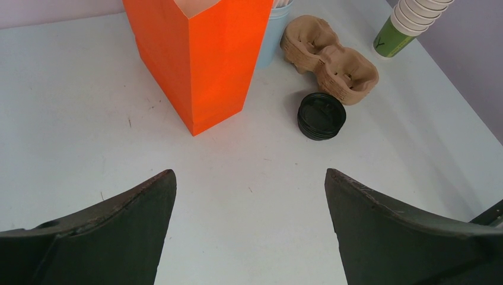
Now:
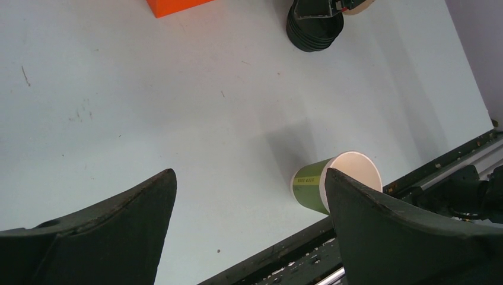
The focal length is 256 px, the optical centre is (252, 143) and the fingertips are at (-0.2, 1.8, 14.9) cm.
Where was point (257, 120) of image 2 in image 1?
[281, 208]
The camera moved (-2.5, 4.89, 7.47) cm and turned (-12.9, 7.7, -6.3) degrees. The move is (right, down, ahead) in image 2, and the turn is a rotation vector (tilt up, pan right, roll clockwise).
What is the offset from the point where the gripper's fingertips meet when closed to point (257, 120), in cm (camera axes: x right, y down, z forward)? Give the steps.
Same point in image 1: (281, 208)
Lens distortion: small
Without the rotation = (281, 208) rotated by (12.9, -7.7, 6.3) degrees = (242, 150)
Shift in y = 150 − 120 = 30 px
Pixels from centre = 150 − 143 = 7 px
Depth = (focal length × move down − pixels from centre × move ahead) / shift = (256 × 4.89 − 7 × 7.47) / 30 = (1251.84 − 52.29) / 30 = 1199.55 / 30 = 40.0 cm
Right of the camera = (x − centre x) × depth / focal length = (257 − 252) × 40.0 / 256 = 0.8 cm
Down from the camera = (y − centre y) × depth / focal length = (120 − 143) × 40.0 / 256 = -3.6 cm
Offset = (right, down, depth) − fingertips = (0.8, -3.6, 40.0) − (-0.2, 1.8, 14.9) = (1.0, -5.4, 25.1) cm
Between the fingers? no
